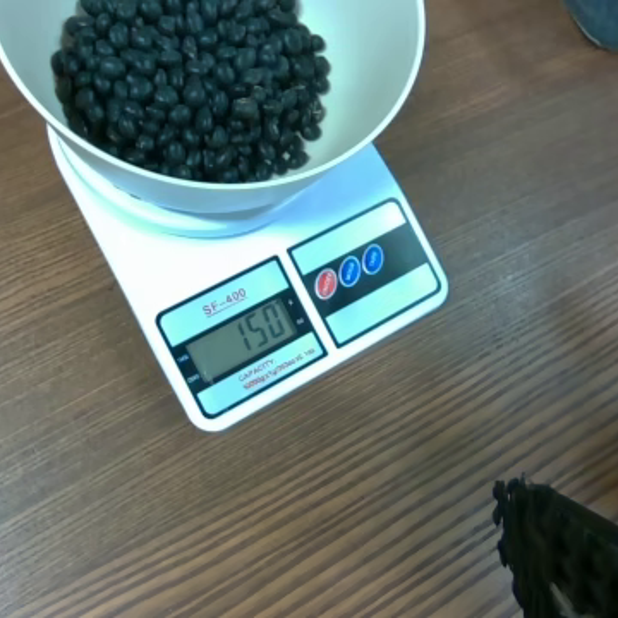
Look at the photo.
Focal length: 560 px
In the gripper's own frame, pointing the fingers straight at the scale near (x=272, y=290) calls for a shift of 8 mm right and 39 mm down.
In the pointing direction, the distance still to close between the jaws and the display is 169 mm.
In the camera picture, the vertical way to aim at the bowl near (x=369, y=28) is up.
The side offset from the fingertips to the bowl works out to 52 mm right.
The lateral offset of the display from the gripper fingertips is 4 mm right.
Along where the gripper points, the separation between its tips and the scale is 178 mm.
